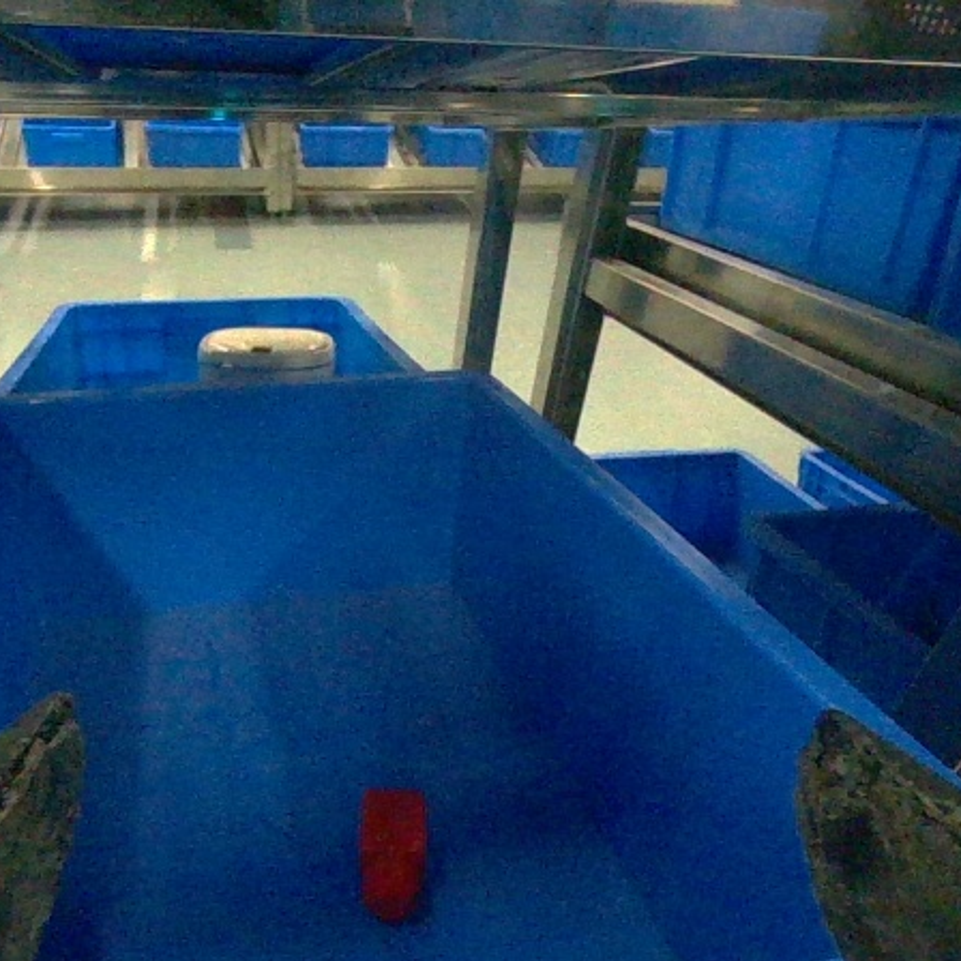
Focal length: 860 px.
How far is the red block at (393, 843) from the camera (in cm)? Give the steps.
Physical size: about 6.1 cm
Edges: (393, 790), (393, 923)
Apparent size = 923 - 790 = 133 px
Depth = focal length * physical size / apparent size = 860 * 6.1 / 133 = 39.4 cm
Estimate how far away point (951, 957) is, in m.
0.077
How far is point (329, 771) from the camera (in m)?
0.498
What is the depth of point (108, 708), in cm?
54.2
